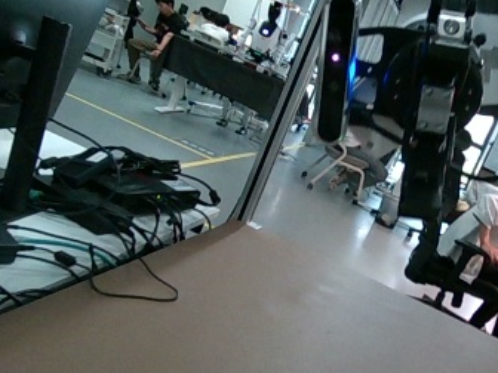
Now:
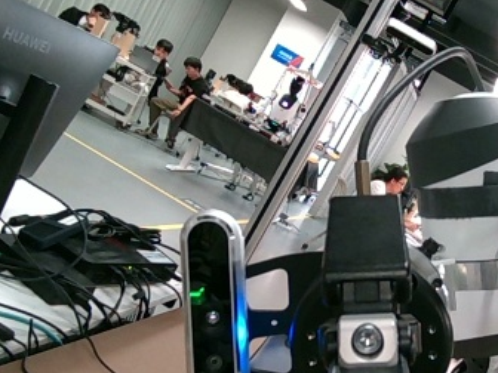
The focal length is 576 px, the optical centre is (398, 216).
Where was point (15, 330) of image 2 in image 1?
[76, 256]
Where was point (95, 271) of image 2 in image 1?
[129, 202]
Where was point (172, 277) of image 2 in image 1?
[198, 202]
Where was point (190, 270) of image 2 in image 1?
moved
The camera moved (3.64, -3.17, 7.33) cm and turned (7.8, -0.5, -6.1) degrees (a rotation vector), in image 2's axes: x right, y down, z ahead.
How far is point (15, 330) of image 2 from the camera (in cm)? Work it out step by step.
Same point in image 1: (76, 256)
Lens distortion: too large to triangulate
Depth by eye ≈ 81.0 cm
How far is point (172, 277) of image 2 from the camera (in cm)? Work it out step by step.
Same point in image 1: (198, 202)
Lens distortion: small
With the camera's turn undone = (198, 202) rotated by (-7.8, 0.5, 6.1) degrees = (201, 259)
Parallax in x = 201 - 172 = 29 px
Pixels from centre = 201 - 398 = -197 px
Depth = (focal length × move right - pixels from centre × move ahead) / parallax = (576 × 3.64 - (-197) × 7.33) / 29 = (2096.64 - (-1444.01)) / 29 = 3540.65 / 29 = 122.1 cm
